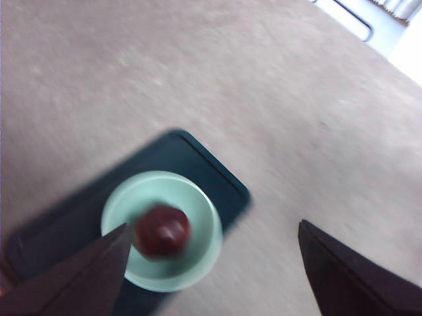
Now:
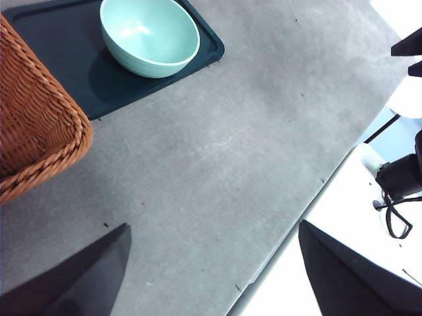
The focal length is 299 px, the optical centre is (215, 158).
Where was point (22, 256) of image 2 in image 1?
out of view
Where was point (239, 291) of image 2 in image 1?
out of view
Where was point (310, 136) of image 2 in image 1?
hidden
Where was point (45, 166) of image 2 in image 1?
out of view
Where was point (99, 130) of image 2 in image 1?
out of view
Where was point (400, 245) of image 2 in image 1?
out of view
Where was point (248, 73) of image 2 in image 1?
[282, 218]
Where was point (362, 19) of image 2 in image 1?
[395, 93]
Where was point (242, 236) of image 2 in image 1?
out of view
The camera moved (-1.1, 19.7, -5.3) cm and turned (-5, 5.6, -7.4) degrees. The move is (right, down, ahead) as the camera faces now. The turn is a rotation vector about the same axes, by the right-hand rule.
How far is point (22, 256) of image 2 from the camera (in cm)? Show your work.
In image 1: out of view, so can't triangulate
Depth ≈ 26.4 cm
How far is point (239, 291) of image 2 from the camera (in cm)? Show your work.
In image 1: out of view, so can't triangulate
Depth ≈ 33.6 cm
